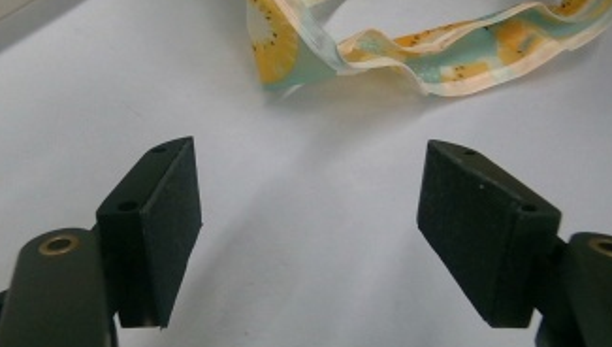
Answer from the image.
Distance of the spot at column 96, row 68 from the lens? 6.2in.
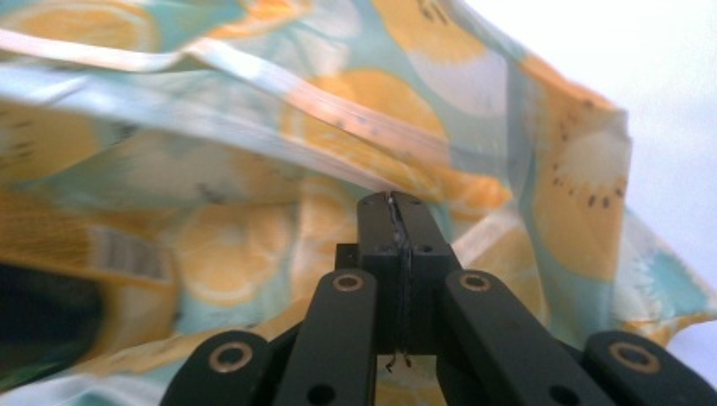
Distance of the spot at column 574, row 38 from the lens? 6.7in.
